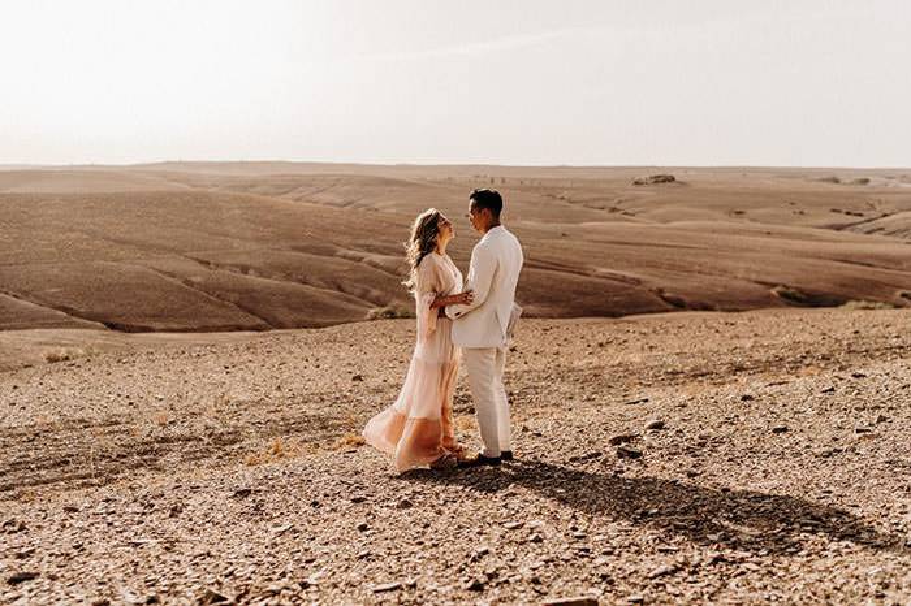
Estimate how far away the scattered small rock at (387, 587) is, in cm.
616.4
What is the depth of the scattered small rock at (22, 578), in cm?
676.6
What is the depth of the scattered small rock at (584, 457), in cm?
929.7
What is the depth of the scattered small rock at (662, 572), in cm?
619.5
